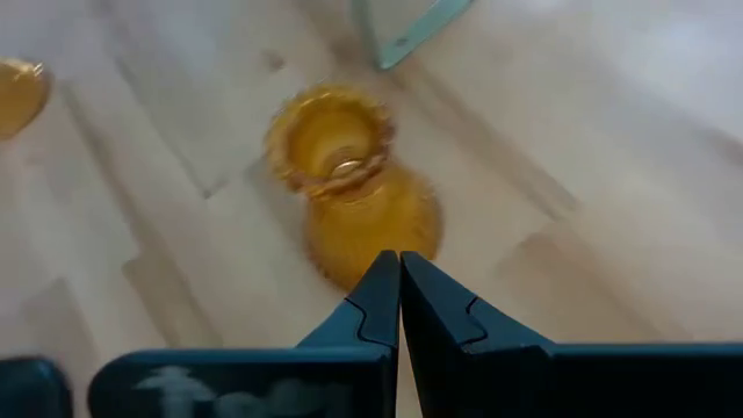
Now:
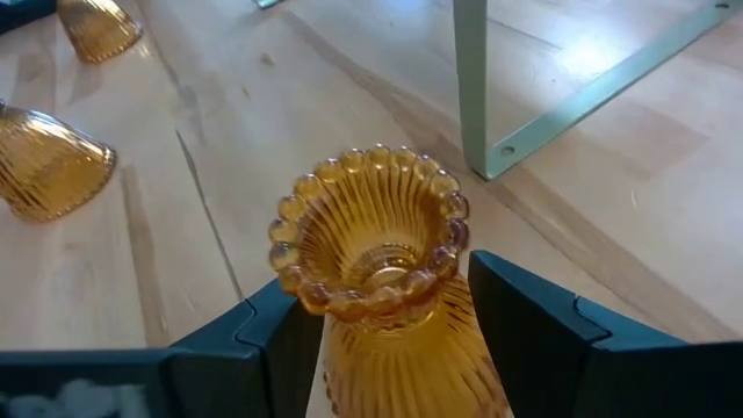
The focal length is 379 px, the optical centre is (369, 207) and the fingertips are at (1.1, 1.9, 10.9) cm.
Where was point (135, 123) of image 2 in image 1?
[55, 36]
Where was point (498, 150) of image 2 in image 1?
[393, 42]
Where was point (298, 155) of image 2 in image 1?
[226, 62]
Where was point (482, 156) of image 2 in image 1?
[377, 50]
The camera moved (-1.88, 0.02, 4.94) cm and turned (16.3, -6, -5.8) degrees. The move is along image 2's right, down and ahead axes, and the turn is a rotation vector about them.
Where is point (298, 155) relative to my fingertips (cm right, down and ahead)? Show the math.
In image 1: (226, 62)
Lens distortion: small, but the shift is too small to rely on once the turn is undone
Estimated depth ~ 22.3 cm
Right of the camera = (x - centre x) * depth / focal length = (298 - 369) * 22.3 / 379 = -4.2 cm
Down from the camera = (y - centre y) * depth / focal length = (155 - 207) * 22.3 / 379 = -3.1 cm
From the fingertips = (right, down, depth) - fingertips = (-4.2, -3.1, 22.3) - (1.1, 1.9, 10.9) = (-5.3, -5.0, 11.4) cm
Is that point where the fingertips would close? no
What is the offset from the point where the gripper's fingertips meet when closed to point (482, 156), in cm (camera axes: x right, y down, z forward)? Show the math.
In image 1: (377, 50)
Lens distortion: small
With the camera's turn undone = (377, 50) rotated by (-16.3, 6, 5.8) degrees = (425, 168)
Disparity in x = 425 - 482 = -57 px
Pixels from centre = 425 - 369 = 56 px
Depth = (focal length * move right - pixels from centre * move ahead) / disparity = (379 * (-1.88) - 56 * 4.94) / (-57) = (-712.52 - 276.64) / (-57) = -989.16 / (-57) = 17.4 cm
Right of the camera = (x - centre x) * depth / focal length = (482 - 369) * 17.4 / 379 = 5.2 cm
Down from the camera = (y - centre y) * depth / focal length = (156 - 207) * 17.4 / 379 = -2.3 cm
From the fingertips = (right, down, depth) - fingertips = (5.2, -2.3, 17.4) - (1.1, 1.9, 10.9) = (4.1, -4.2, 6.5) cm
Is that point where the fingertips would close? no
